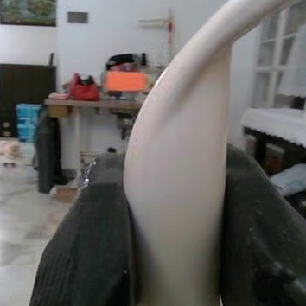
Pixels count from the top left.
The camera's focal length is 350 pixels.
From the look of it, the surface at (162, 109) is 6.6 centimetres from the camera.
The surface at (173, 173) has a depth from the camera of 6.6 centimetres.
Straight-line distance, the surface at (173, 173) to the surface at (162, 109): 1.2 centimetres.
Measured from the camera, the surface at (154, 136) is 6.7 centimetres away.
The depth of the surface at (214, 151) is 6.7 centimetres.
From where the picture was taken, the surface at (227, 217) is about 7.0 centimetres away.
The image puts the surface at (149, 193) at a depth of 6.8 centimetres.
